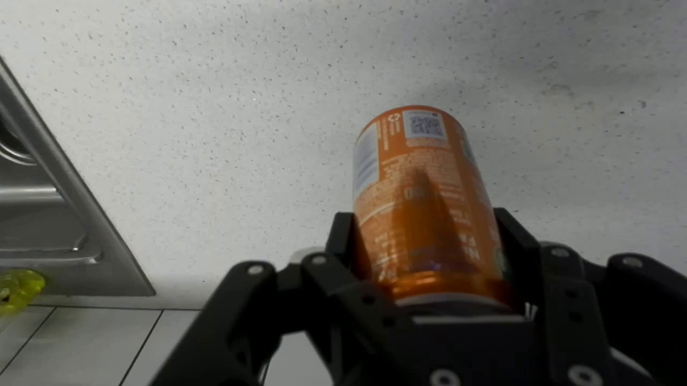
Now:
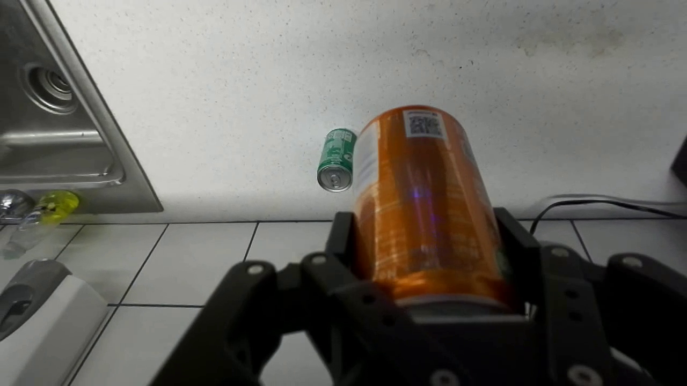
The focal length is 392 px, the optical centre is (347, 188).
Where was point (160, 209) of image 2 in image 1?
[151, 293]
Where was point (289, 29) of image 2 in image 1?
[342, 55]
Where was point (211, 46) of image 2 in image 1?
[219, 82]
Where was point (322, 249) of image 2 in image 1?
hidden
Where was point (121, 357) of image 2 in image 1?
out of view
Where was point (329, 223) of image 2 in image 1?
hidden
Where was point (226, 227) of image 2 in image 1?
hidden
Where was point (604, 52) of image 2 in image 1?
out of view
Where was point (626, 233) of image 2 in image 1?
out of view
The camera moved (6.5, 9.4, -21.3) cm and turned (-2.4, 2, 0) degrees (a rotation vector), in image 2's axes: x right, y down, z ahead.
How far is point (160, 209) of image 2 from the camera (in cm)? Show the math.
In image 1: (151, 293)
Lens distortion: small
Corrected for the turn = (151, 293) rotated by (2.4, -2, 0) degrees = (136, 277)
Shift in y = 277 - 209 = 68 px
Pixels from centre = 277 - 188 = 89 px
Depth = (focal length · move down - pixels from centre · move ahead) / shift = (392 · 9.4 - 89 · (-21.3)) / 68 = (3684.8 - (-1895.7)) / 68 = 5580.5 / 68 = 82.1 cm
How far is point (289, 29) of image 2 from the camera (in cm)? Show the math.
In image 1: (342, 55)
Lens distortion: small
Corrected for the turn = (342, 55) rotated by (2.4, -2, 0) degrees = (328, 36)
Shift in x = 328 - 289 = 39 px
Pixels from centre = 328 - 347 = -19 px
Depth = (focal length · move right - pixels from centre · move ahead) / shift = (392 · 6.5 - (-19) · (-21.3)) / 39 = (2548 - 404.7) / 39 = 2143.3 / 39 = 55.0 cm
